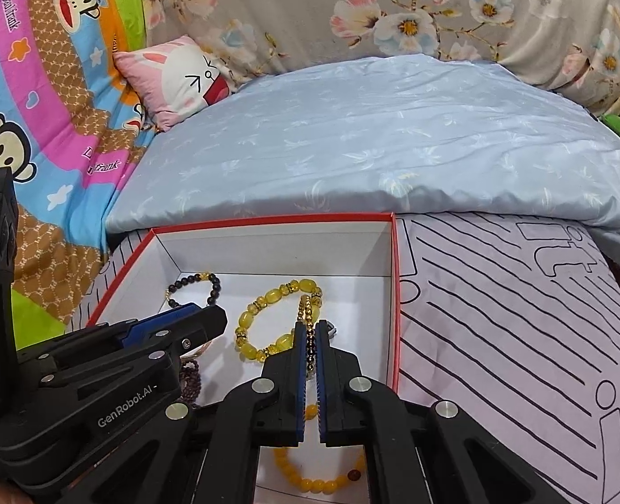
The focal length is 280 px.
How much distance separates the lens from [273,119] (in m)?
0.504

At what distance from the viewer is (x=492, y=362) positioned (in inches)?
5.96

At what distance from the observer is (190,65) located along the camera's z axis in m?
0.714

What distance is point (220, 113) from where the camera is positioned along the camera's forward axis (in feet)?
2.192

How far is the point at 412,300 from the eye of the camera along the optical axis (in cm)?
20.5

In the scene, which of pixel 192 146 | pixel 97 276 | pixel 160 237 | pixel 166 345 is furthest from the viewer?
pixel 192 146

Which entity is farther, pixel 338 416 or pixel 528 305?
pixel 528 305

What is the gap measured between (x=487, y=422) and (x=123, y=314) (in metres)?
0.300

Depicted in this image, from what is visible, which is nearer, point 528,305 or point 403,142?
point 528,305

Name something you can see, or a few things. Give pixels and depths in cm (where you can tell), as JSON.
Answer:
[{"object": "orange bead bracelet", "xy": [318, 476]}, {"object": "striped mat", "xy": [510, 320], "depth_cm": 16.7}]

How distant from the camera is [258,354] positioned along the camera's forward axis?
194 mm

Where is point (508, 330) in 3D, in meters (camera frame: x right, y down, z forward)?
(0.150, 0.057, 0.163)

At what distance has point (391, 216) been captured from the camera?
0.185m

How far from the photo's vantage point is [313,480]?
124 millimetres

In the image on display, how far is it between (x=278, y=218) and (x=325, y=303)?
78 mm

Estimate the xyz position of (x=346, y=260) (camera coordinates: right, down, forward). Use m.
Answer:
(0.030, 0.007, 0.224)

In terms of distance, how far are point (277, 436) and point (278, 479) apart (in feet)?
0.371

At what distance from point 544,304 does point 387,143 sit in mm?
267
